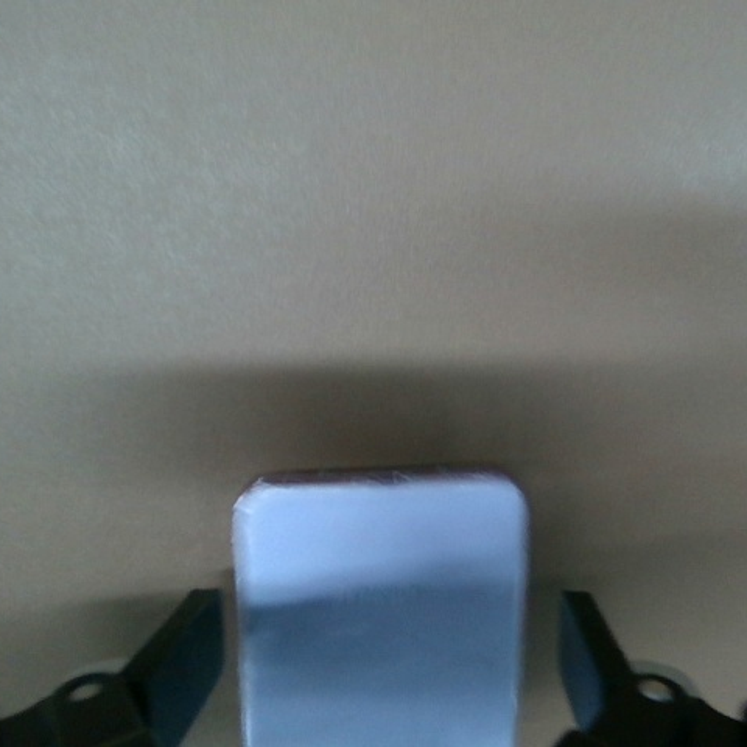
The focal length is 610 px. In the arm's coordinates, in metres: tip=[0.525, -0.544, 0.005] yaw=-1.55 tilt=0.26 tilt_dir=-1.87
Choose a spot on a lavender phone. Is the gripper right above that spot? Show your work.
Lavender phone: pixel (377, 598)
Spot straight below the gripper: (391, 608)
Error right in the image ≈ -0.007 m
Error up in the image ≈ 0.016 m
Image right, in the arm's axes = (cos(yaw), sin(yaw)) = (cos(-1.55), sin(-1.55)) = (0.021, -1.000)
Image up, in the arm's axes = (-sin(yaw), cos(yaw)) = (1.000, 0.021)
Move = error right · image right + error up · image up = -0.007 · (0.021, -1.000) + 0.016 · (1.000, 0.021) = (0.016, 0.007) m
Target = tip + move = (0.525, -0.544) + (0.016, 0.007) = (0.541, -0.537) m
Distance to move = √(0.016² + 0.007²) = 0.017 m
Lined up (within 0.02 m)? 0.017 < 0.02, so yes
